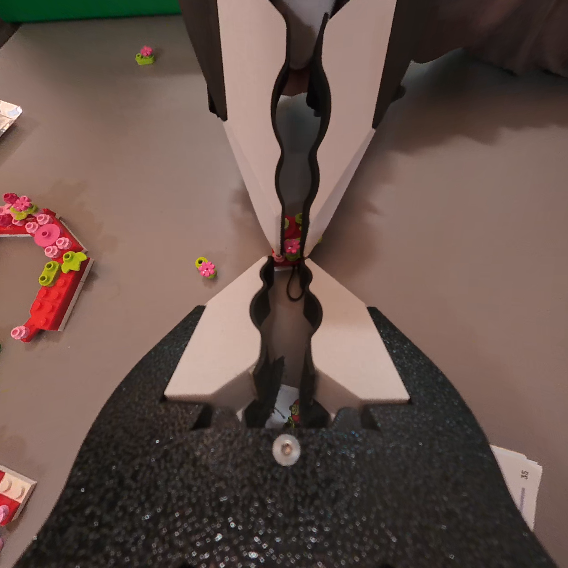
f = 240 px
When the point at <343, 348> and the point at <267, 150> are compared by camera distance, the farther is the point at <267, 150>.
Comparing the point at <134, 361> with the point at <278, 200>, the nearer to the camera is the point at <278, 200>.
From the lens, the point at <154, 361> is about 72 mm away.
From the lens, the point at <340, 132> is about 101 mm away.
